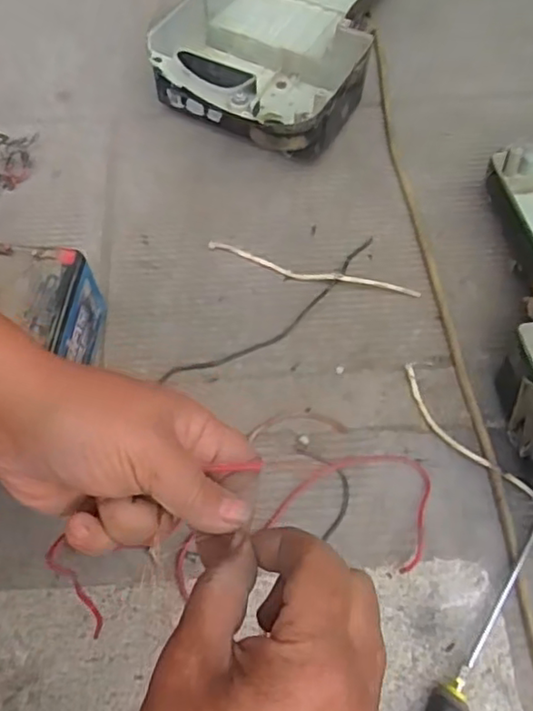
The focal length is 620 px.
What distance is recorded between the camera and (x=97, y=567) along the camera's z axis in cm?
50.5

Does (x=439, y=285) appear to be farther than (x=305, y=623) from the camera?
Yes

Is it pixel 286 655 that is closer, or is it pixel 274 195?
pixel 286 655

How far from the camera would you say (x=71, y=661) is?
477 millimetres

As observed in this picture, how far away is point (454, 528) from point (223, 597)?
0.33 metres

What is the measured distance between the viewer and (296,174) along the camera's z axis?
675 millimetres

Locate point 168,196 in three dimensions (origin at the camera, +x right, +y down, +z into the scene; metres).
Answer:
(-0.107, -0.174, 0.669)

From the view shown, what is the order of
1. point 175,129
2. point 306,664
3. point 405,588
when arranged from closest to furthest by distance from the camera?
point 306,664, point 405,588, point 175,129

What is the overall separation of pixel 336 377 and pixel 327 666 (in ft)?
1.25

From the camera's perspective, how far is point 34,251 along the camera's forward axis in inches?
20.10

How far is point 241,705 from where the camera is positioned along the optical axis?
20.4 centimetres

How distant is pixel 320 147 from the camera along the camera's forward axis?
656 millimetres

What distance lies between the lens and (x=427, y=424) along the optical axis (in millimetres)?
546

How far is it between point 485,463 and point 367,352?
5.55 inches

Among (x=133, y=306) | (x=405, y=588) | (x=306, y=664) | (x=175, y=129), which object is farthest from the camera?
(x=175, y=129)

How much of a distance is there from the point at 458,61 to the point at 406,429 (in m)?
0.52

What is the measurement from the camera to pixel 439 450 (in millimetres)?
539

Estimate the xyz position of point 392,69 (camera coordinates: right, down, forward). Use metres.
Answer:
(0.160, -0.362, 0.763)

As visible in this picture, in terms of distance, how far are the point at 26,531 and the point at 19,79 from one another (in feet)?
1.81

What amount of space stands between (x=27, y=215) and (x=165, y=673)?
554 millimetres

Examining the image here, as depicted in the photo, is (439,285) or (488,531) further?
(439,285)

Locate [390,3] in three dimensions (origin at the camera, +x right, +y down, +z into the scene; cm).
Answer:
(16.8, -47.5, 80.8)

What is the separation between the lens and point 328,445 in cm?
54.9
